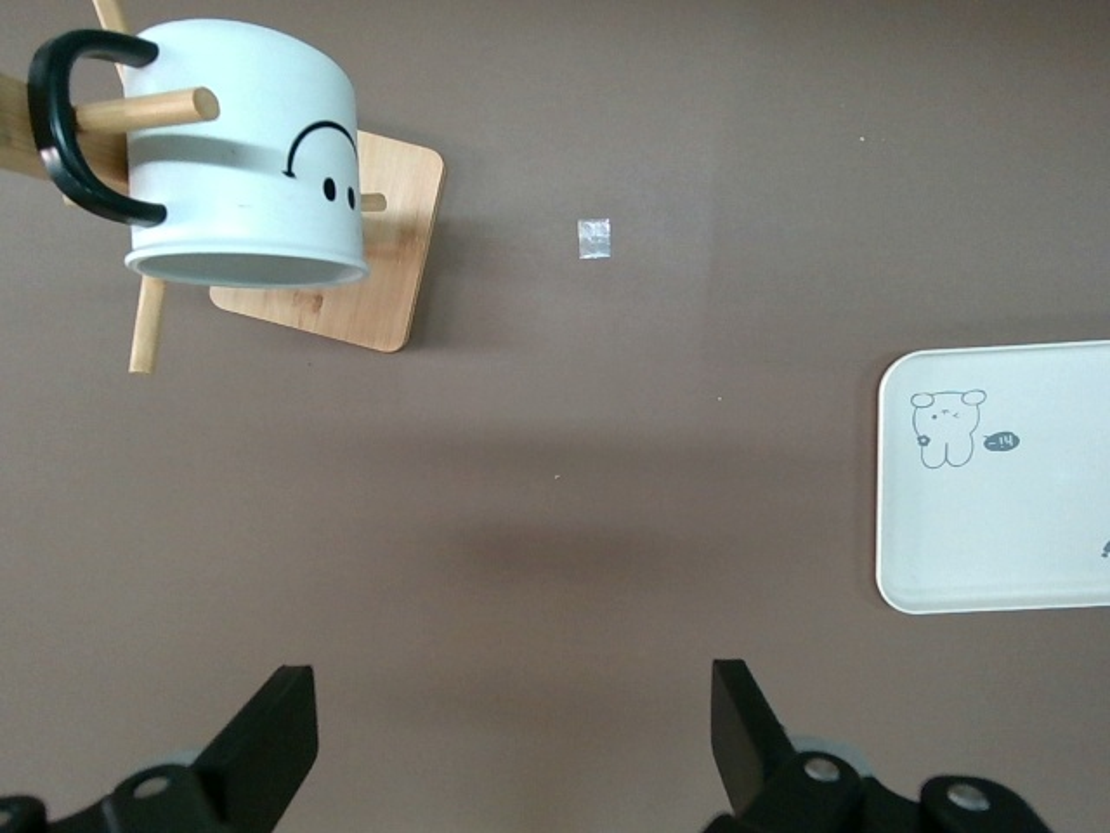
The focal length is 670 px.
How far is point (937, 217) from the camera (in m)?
0.52
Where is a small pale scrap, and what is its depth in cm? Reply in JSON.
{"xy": [595, 243], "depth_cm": 52.7}
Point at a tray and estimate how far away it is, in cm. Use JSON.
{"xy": [992, 432], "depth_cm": 53.9}
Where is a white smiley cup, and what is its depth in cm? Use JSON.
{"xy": [245, 198], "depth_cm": 24.6}
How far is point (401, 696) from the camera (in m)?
0.59
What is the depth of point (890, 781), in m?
0.59
